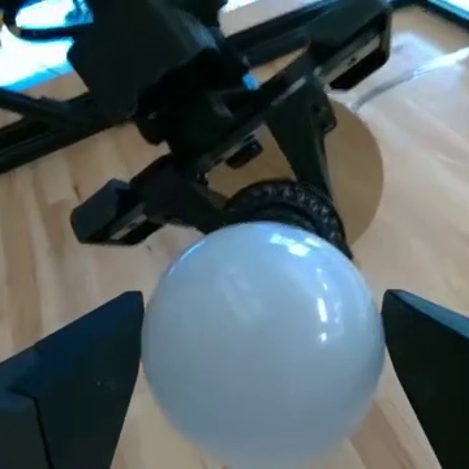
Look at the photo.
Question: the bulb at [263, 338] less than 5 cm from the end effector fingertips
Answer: Yes

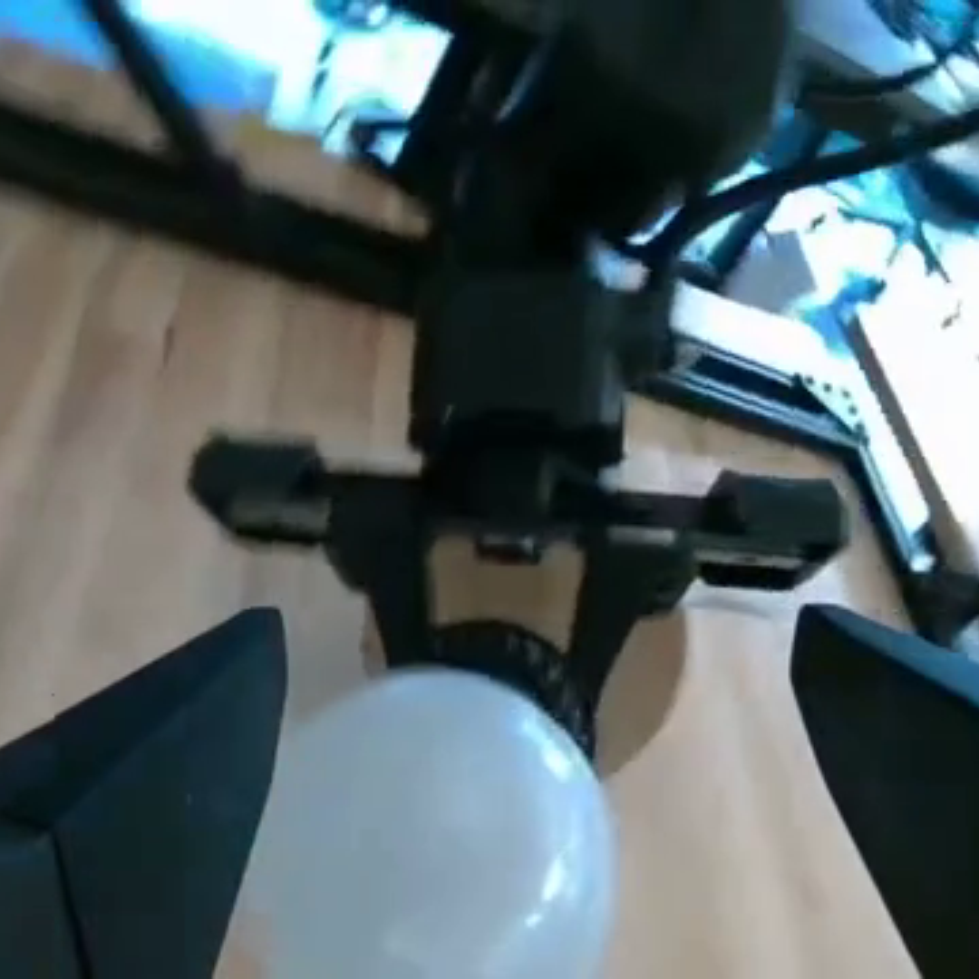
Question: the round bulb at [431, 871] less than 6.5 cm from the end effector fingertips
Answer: Yes

